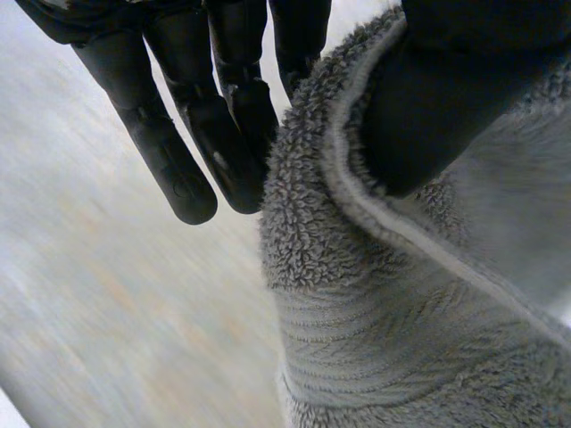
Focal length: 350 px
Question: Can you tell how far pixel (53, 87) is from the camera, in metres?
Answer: 0.716 metres

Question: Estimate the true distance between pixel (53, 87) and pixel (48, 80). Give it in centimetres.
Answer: 2.3 centimetres

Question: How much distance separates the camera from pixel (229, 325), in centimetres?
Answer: 58.1 centimetres

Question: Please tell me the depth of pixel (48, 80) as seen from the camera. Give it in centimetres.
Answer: 72.1 centimetres

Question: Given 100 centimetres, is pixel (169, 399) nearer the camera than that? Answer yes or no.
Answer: yes

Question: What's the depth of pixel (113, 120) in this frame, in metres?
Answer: 0.695 metres

